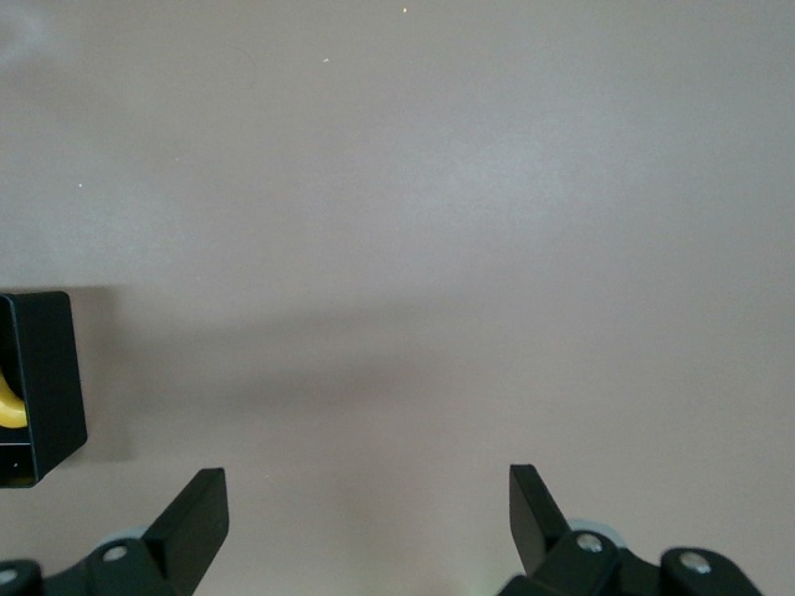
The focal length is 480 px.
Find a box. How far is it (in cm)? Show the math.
Pixel: (44, 374)
Edge pixels: (44, 292), (44, 476)
Span in pixels = 476 - 292 = 184 px
True span ~ 22.8 cm
Depth = focal length * true span / span in pixels = 480 * 22.8 / 184 = 59.5 cm
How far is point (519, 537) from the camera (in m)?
0.134
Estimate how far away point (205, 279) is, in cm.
63.8
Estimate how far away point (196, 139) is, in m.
0.613
